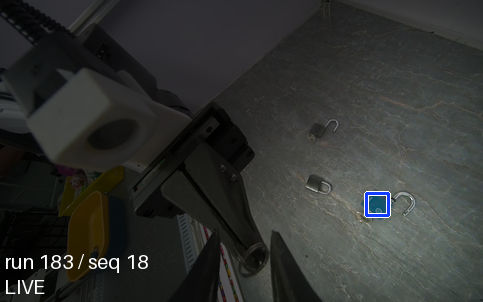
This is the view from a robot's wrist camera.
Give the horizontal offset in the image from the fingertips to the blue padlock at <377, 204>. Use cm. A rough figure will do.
About 26 cm to the right, I think.
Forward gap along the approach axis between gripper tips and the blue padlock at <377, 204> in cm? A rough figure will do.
18 cm.
